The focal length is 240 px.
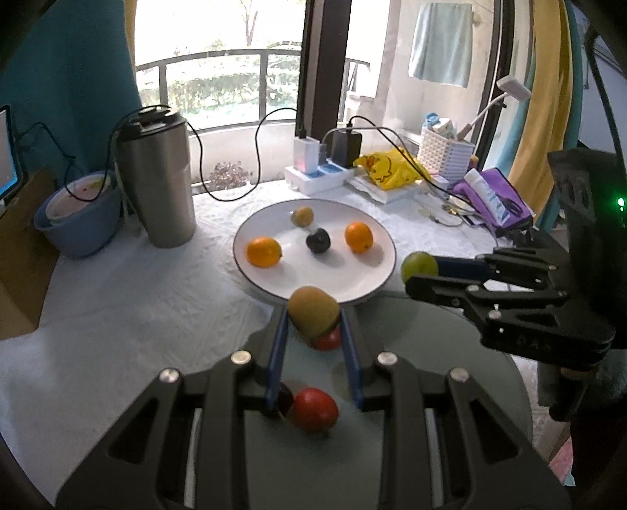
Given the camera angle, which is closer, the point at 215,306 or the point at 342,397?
the point at 342,397

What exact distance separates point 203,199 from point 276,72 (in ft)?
5.75

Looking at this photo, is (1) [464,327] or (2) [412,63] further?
(2) [412,63]

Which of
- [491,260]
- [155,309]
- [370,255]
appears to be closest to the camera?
[491,260]

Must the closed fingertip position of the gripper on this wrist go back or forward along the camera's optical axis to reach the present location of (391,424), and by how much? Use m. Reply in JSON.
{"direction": "back", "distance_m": 0.080}

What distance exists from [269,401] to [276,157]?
2.00 metres

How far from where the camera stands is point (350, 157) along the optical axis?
0.41 metres

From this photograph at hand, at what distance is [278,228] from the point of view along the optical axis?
0.30 meters

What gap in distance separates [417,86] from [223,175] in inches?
69.90

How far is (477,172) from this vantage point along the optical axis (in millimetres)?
368

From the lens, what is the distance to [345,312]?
11.2 centimetres

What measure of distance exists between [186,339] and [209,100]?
1.84 m

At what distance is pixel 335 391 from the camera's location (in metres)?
0.17

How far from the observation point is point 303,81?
405 millimetres

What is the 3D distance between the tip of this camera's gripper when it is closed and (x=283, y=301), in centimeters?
7.1

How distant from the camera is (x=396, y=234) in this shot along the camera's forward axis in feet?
1.08

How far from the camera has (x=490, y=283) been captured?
265 millimetres

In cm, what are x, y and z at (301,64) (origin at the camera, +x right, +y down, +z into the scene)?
(-2.1, -39.2, 38.8)

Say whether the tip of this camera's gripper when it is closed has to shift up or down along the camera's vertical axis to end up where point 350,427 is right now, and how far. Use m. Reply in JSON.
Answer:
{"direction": "down", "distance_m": 0.097}

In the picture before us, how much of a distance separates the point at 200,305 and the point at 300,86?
1.510 feet

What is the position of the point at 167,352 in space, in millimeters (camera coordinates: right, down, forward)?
(-130, 89, 174)

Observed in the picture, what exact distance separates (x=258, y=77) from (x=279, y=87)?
0.20 metres

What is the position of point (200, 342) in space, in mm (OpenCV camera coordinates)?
(-100, 80, 189)

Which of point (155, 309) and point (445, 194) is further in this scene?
point (445, 194)

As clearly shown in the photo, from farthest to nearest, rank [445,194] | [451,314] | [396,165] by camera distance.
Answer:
[445,194]
[396,165]
[451,314]

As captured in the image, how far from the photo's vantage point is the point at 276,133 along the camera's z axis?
1.75 metres

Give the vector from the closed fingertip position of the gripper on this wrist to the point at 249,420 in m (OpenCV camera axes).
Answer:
(-0.046, 0.090, 0.013)
